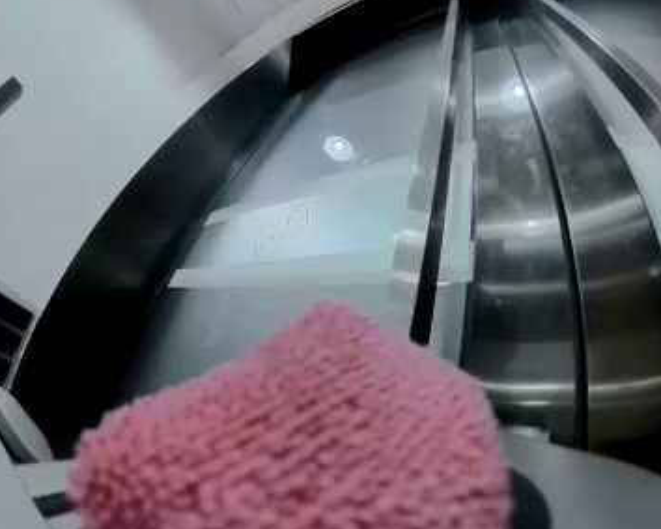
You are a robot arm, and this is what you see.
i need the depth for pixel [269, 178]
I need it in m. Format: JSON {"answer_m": 0.700}
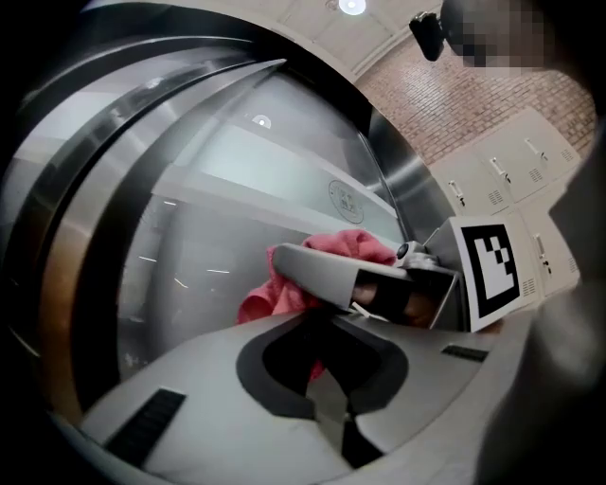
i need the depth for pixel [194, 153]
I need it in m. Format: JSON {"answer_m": 0.144}
